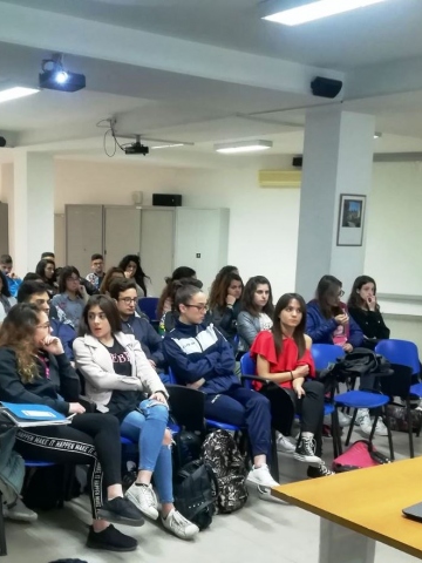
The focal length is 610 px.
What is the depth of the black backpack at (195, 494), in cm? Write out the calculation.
Edge pixels: (199, 458), (199, 530)
True size ~ 37.3 cm
Size in the image = 530 - 458 = 72 px
Depth = focal length * true size / size in the image = 610 * 37.3 / 72 = 316.0 cm
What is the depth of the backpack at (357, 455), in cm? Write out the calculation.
Edge pixels: (332, 468), (387, 458)
True size ~ 35.3 cm
Size in the image = sqrt((387 - 332)**2 + (468 - 458)**2) = 56 px
Depth = focal length * true size / size in the image = 610 * 35.3 / 56 = 384.5 cm
